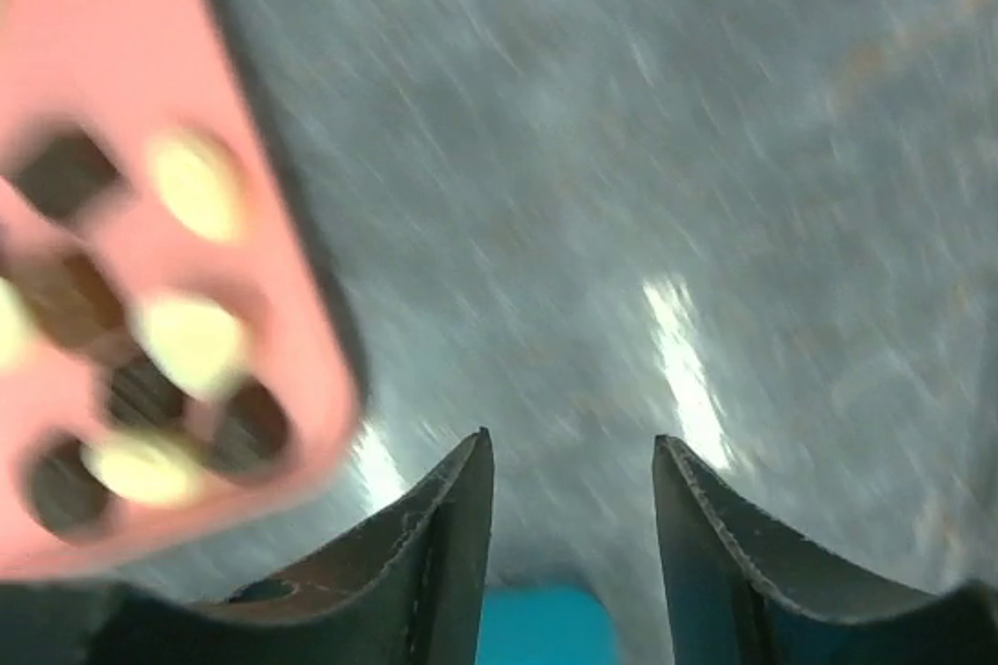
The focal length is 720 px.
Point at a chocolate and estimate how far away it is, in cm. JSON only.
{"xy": [249, 441], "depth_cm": 24.0}
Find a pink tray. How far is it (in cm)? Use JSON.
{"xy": [112, 48], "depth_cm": 23.5}
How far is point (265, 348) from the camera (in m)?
0.249
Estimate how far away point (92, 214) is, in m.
0.243
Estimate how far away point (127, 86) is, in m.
0.237
